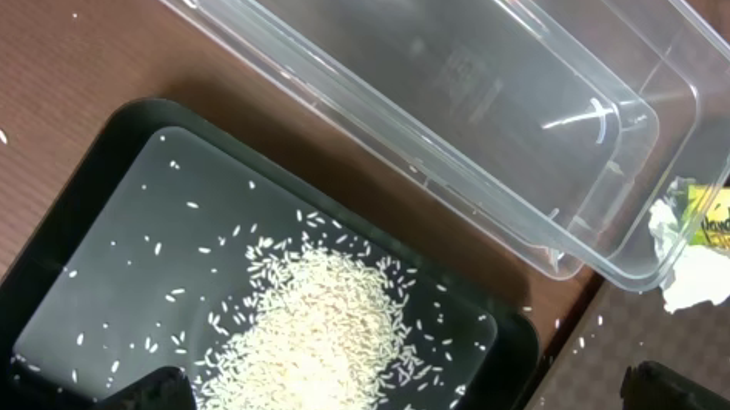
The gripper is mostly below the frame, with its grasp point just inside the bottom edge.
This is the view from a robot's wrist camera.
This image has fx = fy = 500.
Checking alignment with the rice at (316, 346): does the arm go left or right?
Left
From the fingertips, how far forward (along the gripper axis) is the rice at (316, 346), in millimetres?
169 millimetres
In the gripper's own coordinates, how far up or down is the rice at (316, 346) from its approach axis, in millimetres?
135 millimetres down
